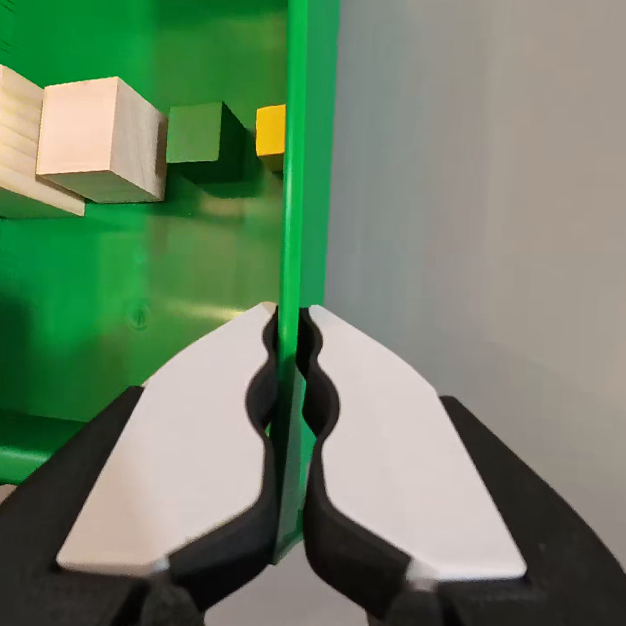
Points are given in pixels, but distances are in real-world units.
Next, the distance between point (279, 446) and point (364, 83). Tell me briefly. Roughly 6.8 inches in a straight line.
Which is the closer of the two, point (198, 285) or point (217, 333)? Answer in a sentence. Point (217, 333) is closest.
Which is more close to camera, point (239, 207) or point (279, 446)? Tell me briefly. Should be point (279, 446).
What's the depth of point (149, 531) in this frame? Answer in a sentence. It's about 2.6 inches away.
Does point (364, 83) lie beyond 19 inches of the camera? No.
